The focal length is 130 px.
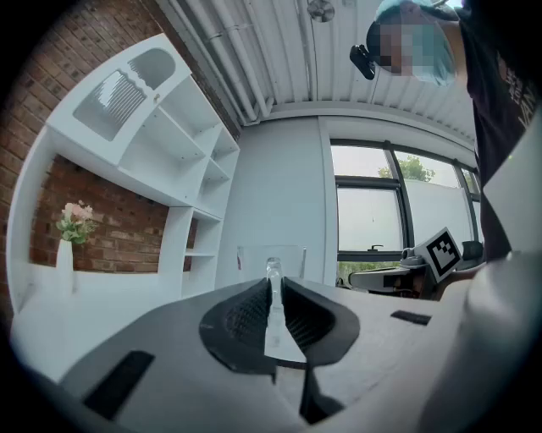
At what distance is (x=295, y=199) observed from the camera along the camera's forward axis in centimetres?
115.8

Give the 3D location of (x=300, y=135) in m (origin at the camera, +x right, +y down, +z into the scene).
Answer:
(0.332, -0.957, 1.361)

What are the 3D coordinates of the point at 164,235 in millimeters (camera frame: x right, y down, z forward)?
(-650, 120, 636)

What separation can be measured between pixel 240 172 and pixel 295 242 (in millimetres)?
992

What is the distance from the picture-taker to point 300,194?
1.157 metres

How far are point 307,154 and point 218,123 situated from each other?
0.909 meters

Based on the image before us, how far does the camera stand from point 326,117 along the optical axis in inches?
53.13

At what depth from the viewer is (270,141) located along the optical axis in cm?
143.5

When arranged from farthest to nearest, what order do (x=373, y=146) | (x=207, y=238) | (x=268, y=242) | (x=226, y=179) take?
(x=373, y=146) > (x=268, y=242) > (x=226, y=179) > (x=207, y=238)

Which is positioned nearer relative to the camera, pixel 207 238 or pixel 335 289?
pixel 335 289

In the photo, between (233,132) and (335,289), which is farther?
(233,132)

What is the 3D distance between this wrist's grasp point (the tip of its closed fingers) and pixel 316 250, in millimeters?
980

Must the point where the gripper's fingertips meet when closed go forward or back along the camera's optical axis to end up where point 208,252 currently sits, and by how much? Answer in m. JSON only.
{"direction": "forward", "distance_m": 0.717}

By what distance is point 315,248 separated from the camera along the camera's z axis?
3.286 feet

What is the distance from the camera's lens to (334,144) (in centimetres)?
156.4

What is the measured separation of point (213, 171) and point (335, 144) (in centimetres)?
164.7

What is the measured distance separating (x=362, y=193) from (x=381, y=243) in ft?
1.989

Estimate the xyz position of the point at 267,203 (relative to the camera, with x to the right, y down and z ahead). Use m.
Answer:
(-0.049, -0.119, 1.212)

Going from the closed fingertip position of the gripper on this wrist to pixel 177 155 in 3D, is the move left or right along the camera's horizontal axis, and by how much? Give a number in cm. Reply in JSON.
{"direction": "left", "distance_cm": 62.2}

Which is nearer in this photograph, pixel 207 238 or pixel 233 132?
pixel 207 238

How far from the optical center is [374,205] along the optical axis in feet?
4.058

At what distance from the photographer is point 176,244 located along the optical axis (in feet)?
1.949

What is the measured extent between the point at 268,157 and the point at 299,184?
499mm

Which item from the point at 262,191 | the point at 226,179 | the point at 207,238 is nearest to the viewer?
the point at 207,238

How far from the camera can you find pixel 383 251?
1085mm

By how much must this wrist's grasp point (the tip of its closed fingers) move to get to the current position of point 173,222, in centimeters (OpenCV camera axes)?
(-58.9, -1.2, 53.1)

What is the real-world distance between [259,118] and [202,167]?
120.8 cm
